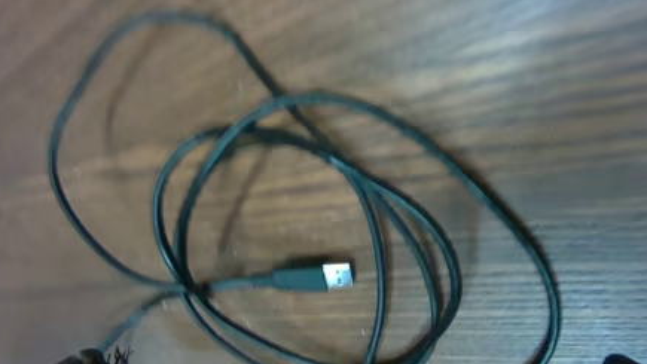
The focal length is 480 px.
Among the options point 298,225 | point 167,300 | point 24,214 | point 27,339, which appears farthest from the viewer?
point 27,339

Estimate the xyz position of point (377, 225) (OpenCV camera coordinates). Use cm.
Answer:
(2.4, 1.9, 21.1)

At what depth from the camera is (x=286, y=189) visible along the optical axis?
0.233m

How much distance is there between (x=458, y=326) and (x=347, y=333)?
0.058m

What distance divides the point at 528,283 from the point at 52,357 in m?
0.356

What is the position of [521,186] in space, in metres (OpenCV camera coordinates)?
(0.077, 0.002, 0.181)

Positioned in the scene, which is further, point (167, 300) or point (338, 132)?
point (167, 300)

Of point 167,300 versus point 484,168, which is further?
point 167,300

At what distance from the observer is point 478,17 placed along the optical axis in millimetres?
173

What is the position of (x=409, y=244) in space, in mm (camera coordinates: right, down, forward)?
(37, 27, 202)

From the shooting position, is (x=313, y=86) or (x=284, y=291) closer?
(x=313, y=86)

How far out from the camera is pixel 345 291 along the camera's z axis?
0.233 metres

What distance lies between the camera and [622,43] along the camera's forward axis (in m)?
0.153

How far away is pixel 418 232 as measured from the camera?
0.207 metres

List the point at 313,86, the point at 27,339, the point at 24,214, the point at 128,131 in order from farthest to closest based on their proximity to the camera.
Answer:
the point at 27,339 > the point at 24,214 > the point at 128,131 > the point at 313,86

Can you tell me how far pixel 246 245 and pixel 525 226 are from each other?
0.140 metres

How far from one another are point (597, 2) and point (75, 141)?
0.276m

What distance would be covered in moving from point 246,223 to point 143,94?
85 millimetres

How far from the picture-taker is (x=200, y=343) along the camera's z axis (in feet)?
0.963

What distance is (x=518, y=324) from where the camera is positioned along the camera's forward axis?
0.196 m

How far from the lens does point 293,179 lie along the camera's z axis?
0.229 m

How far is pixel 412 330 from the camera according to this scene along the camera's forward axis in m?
0.221

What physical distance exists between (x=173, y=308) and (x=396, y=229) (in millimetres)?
159
